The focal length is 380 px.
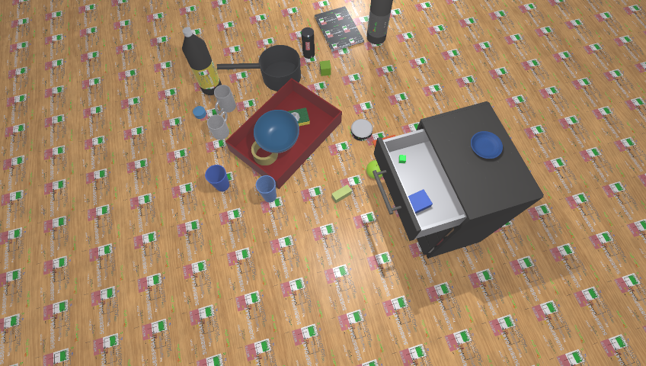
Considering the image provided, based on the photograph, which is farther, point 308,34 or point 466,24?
point 466,24

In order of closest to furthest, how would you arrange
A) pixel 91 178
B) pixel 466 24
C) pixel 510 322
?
pixel 510 322
pixel 91 178
pixel 466 24

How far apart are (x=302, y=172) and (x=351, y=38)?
69.5cm

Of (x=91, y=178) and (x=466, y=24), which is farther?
(x=466, y=24)

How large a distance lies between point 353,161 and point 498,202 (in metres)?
0.626

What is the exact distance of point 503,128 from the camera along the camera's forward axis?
1.018m

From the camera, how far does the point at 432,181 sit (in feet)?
3.499

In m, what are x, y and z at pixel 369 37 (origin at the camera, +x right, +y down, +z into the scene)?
(0.209, -0.647, 1.679)

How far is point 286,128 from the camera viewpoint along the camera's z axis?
144.0 cm

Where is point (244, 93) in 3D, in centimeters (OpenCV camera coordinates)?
(-33.0, -37.9, 159.3)

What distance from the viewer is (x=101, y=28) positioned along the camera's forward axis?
5.745ft

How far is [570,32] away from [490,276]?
1.226 m

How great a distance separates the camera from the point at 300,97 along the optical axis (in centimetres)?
157.8

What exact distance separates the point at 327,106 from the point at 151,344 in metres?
1.037

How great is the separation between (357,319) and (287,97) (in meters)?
0.911

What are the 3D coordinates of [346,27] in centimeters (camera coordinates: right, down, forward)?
(10.6, -71.0, 172.4)

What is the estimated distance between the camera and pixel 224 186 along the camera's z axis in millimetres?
1372

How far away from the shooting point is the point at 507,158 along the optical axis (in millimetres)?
981

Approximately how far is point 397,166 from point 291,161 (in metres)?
0.501

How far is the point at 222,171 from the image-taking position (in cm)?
137.5

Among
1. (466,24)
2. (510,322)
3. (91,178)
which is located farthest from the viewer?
(466,24)

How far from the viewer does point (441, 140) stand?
3.296 feet
